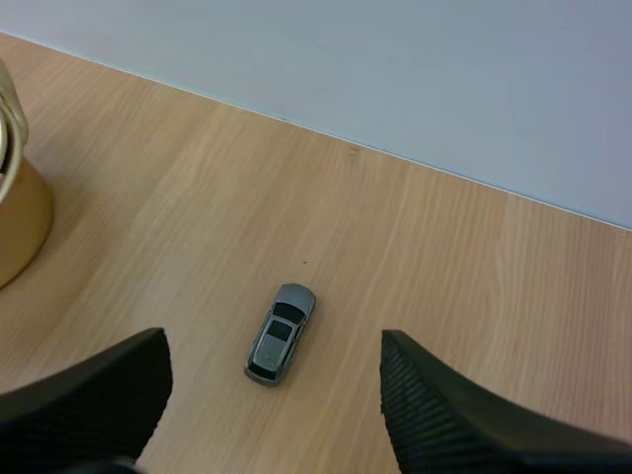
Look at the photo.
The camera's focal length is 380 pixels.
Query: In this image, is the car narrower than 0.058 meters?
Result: yep
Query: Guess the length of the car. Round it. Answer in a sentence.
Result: The longest measurement of the car is around 0.07 meters.
